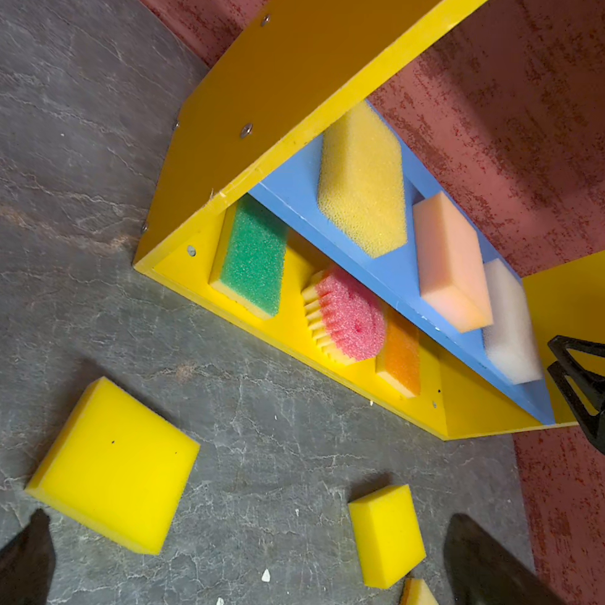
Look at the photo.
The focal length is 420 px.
Input: If you had to nudge the pink round sponge located at (346,318) into the gripper's reach, which direction, right or left, in the camera frame would you nudge it?
Output: left
Input: Suppose someone stood far beyond both objects, looking straight back toward the camera. Which would be farther from them, the pink round sponge located at (346,318) or the yellow sponge located at (112,476)?
Output: the yellow sponge
Input: Which edge of the image, left or right, should be trimmed inward to remove the green-topped sponge located at (251,249) while keeping the pink round sponge located at (346,318)?
Output: left
Input: Suppose a toss meant for the green-topped sponge located at (251,249) hit the yellow sponge located at (112,476) instead. Did it go wide to the right or left of the target, as seen by the camera?
Output: left
Input: To focus on the pink round sponge located at (346,318) instead of the yellow sponge located at (112,476), should a photographer set the lens farther or nearer?
Output: farther
Input: Seen from the wrist camera, if the gripper carried a box over to the yellow sponge located at (112,476), which way would the gripper move, right or left?
Output: left
